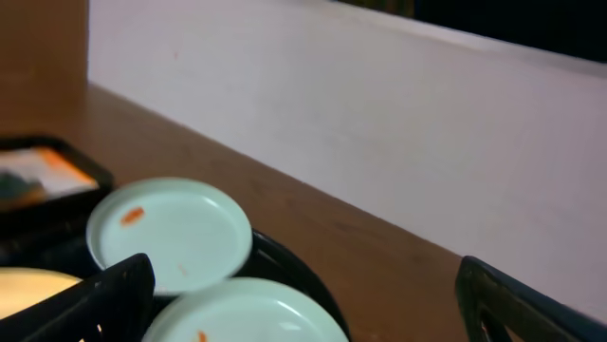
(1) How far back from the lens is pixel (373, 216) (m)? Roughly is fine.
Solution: 0.63 m
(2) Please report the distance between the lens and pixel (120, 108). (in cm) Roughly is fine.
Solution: 78 cm
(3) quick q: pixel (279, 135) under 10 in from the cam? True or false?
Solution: False
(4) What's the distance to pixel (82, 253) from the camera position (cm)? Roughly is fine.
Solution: 33 cm
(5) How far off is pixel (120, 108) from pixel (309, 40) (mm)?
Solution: 521 mm
